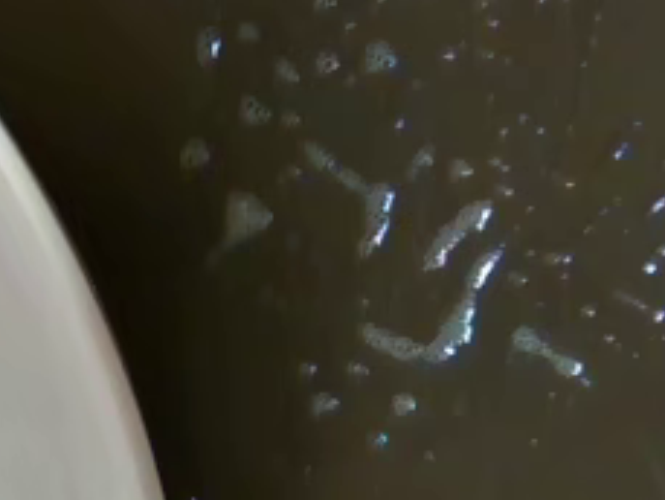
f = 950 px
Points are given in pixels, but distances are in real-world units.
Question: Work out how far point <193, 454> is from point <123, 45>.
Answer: 40 millimetres.

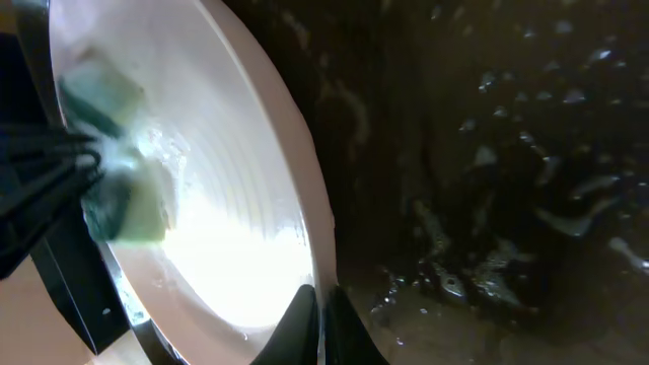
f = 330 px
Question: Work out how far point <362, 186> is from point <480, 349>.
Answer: 53 millimetres.

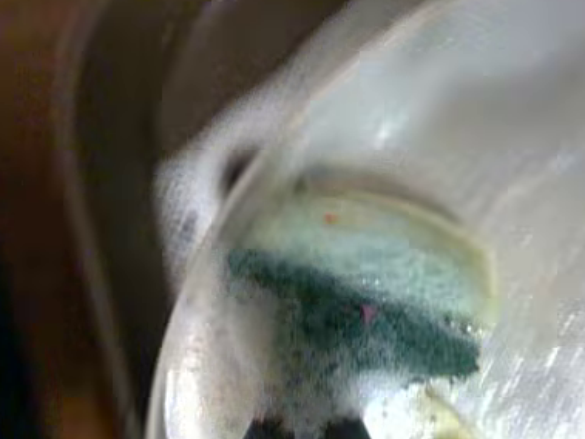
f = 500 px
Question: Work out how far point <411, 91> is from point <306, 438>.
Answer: 68 millimetres.

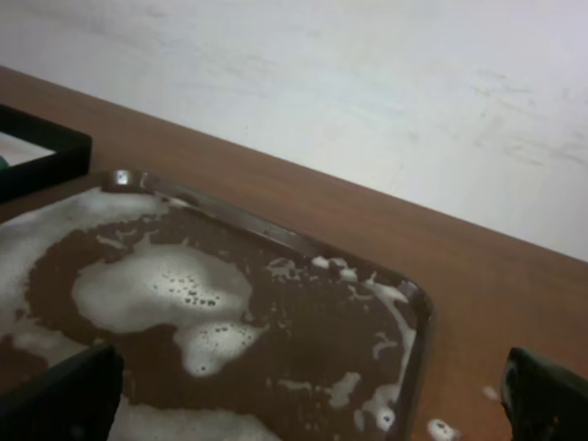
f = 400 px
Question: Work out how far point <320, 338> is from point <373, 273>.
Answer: 111 millimetres.

